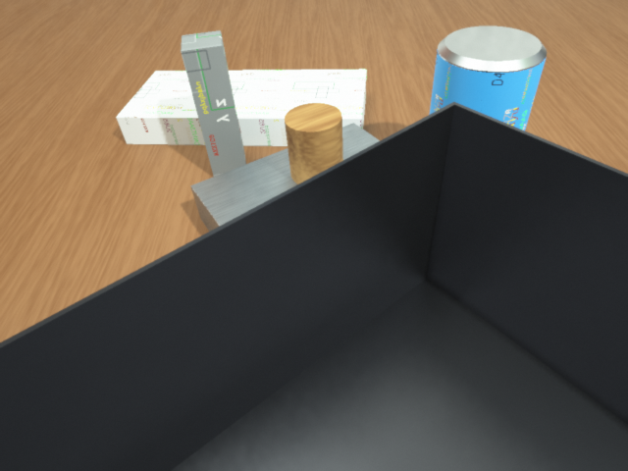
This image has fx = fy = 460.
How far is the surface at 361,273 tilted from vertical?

0 deg

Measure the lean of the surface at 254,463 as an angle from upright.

90 deg

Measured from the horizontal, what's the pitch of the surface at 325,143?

90 deg

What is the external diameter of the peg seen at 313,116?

40 millimetres

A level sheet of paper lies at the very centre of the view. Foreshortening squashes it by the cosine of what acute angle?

47 deg

